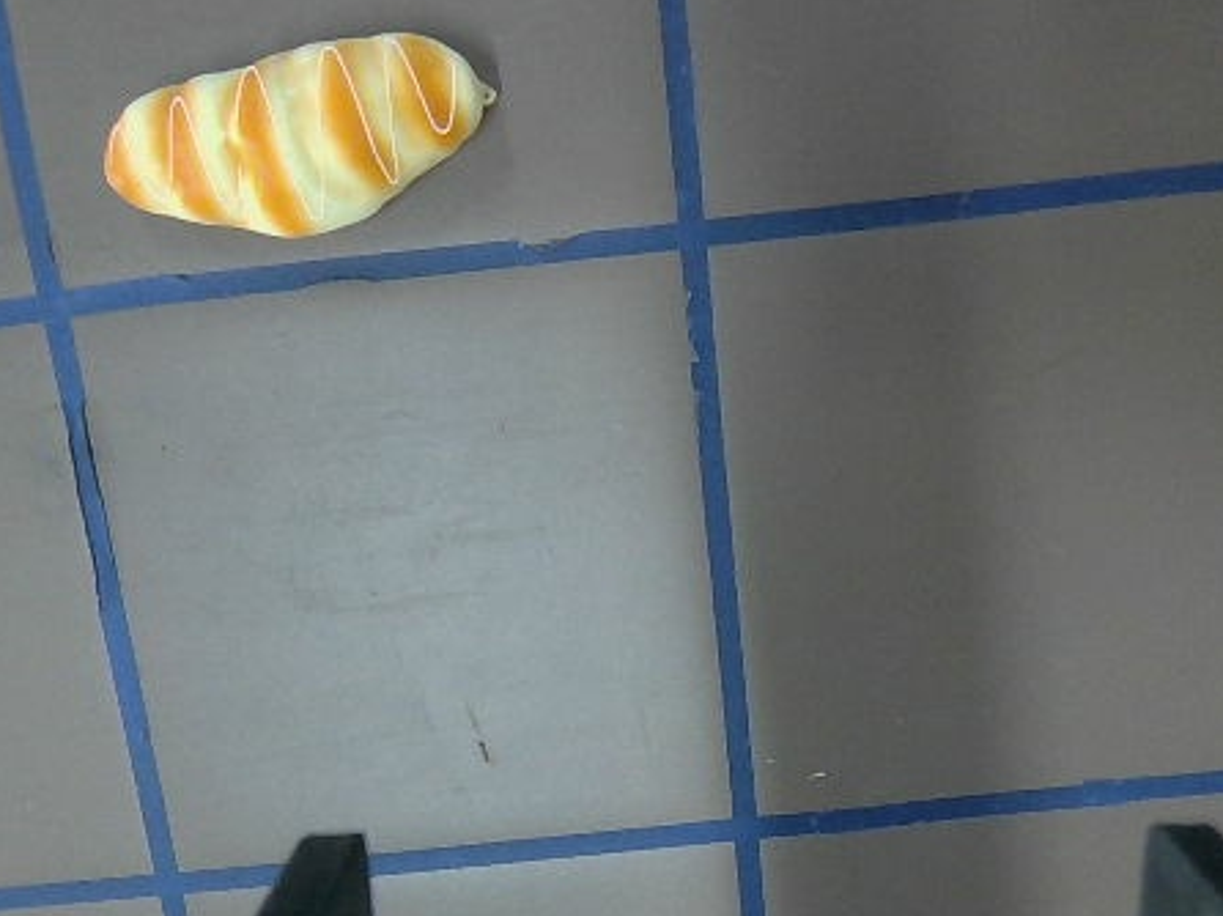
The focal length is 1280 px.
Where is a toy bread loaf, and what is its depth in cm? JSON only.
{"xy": [294, 143], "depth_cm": 42.7}
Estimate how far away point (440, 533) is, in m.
0.50
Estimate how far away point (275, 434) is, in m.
0.49
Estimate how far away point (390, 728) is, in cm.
51.7
